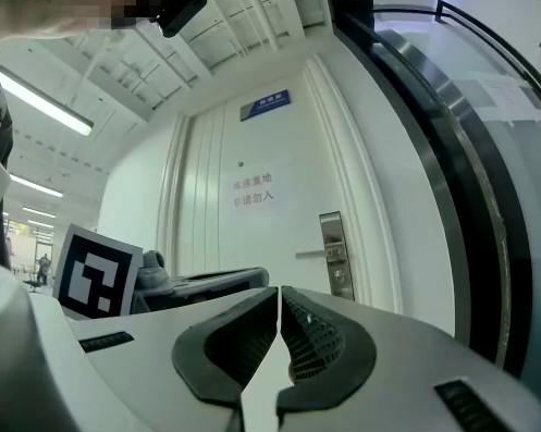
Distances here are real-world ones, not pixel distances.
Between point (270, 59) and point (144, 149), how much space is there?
4.077ft

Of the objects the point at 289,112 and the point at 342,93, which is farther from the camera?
the point at 289,112

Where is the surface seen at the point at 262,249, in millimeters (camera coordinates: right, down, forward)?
(-28, 124, 597)

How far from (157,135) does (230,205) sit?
1.072 meters

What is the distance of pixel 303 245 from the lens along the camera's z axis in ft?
1.796

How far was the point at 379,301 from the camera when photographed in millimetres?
377

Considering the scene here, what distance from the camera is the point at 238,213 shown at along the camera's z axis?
26.50 inches

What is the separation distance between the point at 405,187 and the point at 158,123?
70.76 inches

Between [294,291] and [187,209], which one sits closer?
[294,291]

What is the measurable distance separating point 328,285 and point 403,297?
228mm

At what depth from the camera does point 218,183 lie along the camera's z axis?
756 millimetres

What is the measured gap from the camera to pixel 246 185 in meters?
0.692

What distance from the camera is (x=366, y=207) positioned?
45.0 centimetres

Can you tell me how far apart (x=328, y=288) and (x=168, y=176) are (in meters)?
0.976

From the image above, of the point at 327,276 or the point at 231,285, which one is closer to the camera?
the point at 231,285

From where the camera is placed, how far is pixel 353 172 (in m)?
0.490

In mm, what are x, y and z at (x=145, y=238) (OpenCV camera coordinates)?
(-744, 143, 845)

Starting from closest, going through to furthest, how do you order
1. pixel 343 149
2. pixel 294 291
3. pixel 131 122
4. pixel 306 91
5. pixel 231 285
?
pixel 294 291 → pixel 231 285 → pixel 343 149 → pixel 306 91 → pixel 131 122

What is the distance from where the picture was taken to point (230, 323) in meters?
0.067

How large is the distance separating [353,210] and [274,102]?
67.6 centimetres

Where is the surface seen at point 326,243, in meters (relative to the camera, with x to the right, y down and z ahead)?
(0.180, 0.090, 0.516)

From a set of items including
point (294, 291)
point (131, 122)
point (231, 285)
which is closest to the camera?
point (294, 291)

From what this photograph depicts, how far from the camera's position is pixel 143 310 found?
92 mm
